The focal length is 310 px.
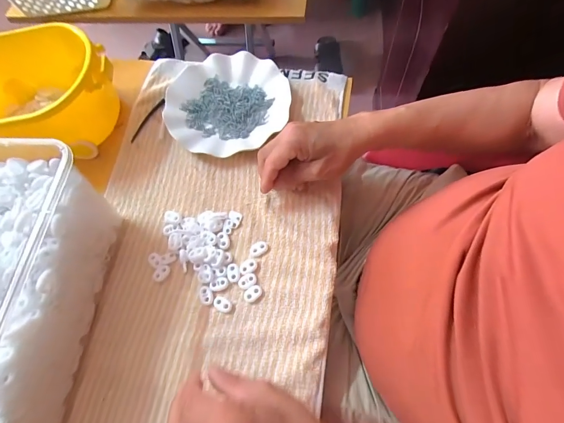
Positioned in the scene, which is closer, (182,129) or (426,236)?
(426,236)

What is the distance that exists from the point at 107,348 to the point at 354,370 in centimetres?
29.1

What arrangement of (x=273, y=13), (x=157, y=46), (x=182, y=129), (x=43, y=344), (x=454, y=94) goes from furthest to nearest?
(x=157, y=46) → (x=273, y=13) → (x=182, y=129) → (x=454, y=94) → (x=43, y=344)

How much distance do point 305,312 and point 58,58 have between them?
514mm

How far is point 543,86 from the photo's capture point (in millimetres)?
357

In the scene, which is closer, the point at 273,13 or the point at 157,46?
the point at 273,13

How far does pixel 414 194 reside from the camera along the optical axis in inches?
17.68

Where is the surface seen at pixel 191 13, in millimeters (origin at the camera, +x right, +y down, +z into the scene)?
(-166, -364, 572)

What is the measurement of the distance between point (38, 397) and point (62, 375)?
0.093ft

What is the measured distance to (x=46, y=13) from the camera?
593 millimetres

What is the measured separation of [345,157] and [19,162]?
13.38 inches

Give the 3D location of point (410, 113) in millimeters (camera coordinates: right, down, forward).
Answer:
(148, -113, 360)

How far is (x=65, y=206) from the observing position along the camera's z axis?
0.30 meters

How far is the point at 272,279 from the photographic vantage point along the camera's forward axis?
14.61 inches

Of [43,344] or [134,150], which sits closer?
[43,344]

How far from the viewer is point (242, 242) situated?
1.286 ft

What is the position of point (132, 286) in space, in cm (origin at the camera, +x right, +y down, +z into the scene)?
(-18.2, 9.2, 37.9)

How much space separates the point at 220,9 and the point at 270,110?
0.26 metres

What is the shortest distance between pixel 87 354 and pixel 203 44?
1124mm

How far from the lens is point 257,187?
1.381 feet

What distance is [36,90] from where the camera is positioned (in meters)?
0.50

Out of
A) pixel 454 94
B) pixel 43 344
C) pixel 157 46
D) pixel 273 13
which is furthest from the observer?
pixel 157 46

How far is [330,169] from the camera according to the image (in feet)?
1.20
